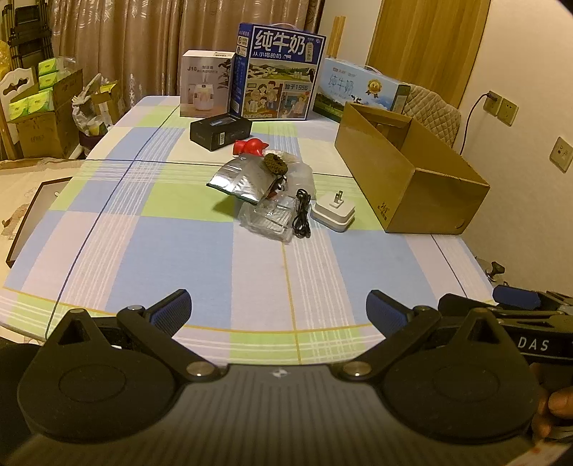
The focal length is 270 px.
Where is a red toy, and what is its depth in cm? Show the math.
Pixel: (253, 146)
Endpoints: (233, 146), (266, 147)
Size in pixels = √((266 - 233)² + (147 - 146)²) = 33 px
Actual size ≈ 7.0 cm
Distance from the camera = focal length × actual size / size in pixels = 270 × 7.0 / 33 = 57.3 cm
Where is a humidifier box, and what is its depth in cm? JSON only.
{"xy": [206, 70], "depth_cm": 59.6}
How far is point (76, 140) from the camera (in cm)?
105.8
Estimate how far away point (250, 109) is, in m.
0.690
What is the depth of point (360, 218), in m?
0.465
